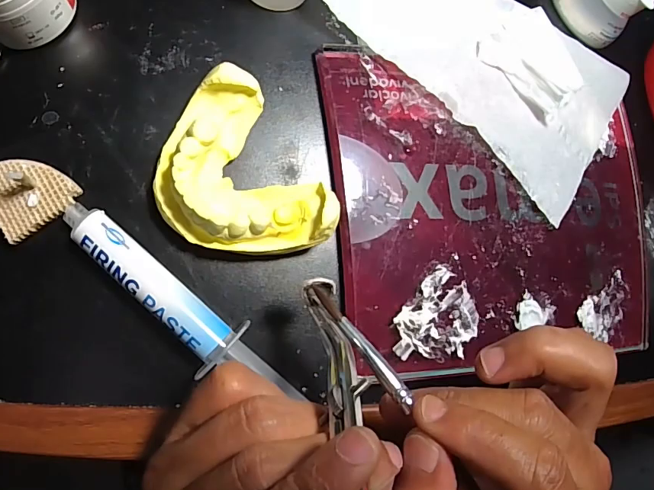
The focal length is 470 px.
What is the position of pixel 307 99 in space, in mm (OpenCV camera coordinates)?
(-5, -65, 204)

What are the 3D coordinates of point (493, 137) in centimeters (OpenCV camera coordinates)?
(8.1, -5.1, 20.7)

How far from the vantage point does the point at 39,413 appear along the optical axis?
16.2 centimetres

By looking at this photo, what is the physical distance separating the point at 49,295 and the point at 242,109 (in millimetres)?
112

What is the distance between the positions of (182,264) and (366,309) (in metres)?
0.08

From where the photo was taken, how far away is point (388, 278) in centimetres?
19.4

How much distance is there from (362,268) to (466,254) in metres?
0.05

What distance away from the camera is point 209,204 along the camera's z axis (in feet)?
0.59

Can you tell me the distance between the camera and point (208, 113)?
7.19 inches

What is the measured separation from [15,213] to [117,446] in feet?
0.36

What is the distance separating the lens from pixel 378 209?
19.6 cm

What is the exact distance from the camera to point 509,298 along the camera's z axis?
0.682 feet

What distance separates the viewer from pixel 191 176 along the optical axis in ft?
0.57

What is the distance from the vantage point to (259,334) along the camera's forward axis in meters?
0.19

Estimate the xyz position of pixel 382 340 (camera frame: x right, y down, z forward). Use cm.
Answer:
(2.4, 3.8, 19.3)

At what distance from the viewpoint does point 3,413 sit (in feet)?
0.51

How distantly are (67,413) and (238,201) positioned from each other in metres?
0.12
